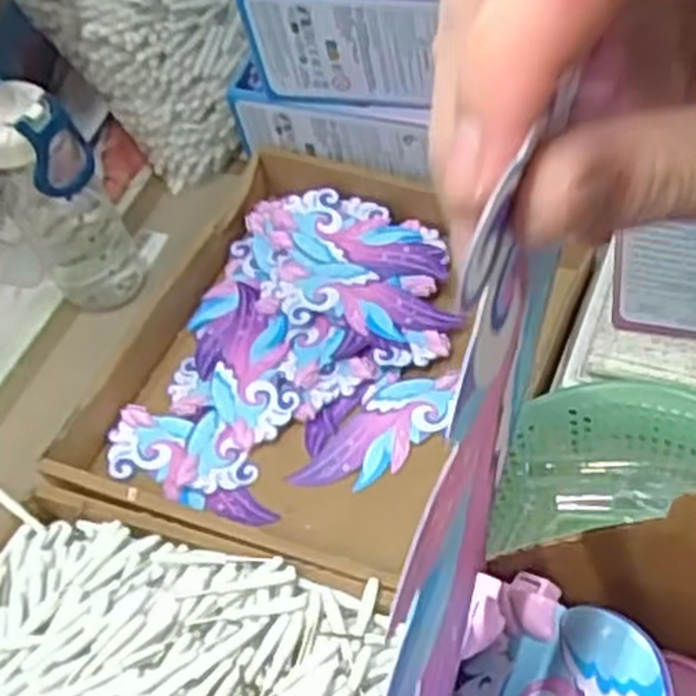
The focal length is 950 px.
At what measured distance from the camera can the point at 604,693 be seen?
0.737 feet

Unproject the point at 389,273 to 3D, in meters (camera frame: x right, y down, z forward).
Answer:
(0.042, -0.065, 0.878)

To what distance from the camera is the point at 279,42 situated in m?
0.868

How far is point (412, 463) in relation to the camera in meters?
0.767

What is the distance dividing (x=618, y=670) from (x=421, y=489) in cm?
53.1

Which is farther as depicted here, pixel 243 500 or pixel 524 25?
pixel 243 500

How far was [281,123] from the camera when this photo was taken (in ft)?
3.084

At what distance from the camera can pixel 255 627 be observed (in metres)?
0.655

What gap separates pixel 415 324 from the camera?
0.842 metres

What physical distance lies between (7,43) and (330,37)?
1.145ft

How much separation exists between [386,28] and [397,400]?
31.2 centimetres

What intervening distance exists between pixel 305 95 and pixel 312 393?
0.277m

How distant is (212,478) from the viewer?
80.9 cm

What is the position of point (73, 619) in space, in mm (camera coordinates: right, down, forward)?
(-184, 189, 683)

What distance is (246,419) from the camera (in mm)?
832

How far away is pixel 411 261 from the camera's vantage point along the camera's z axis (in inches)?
34.72

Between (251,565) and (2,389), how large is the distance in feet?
1.159

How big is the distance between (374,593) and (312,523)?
114 millimetres

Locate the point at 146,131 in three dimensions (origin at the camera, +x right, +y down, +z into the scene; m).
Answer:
(-0.191, -0.210, 1.015)
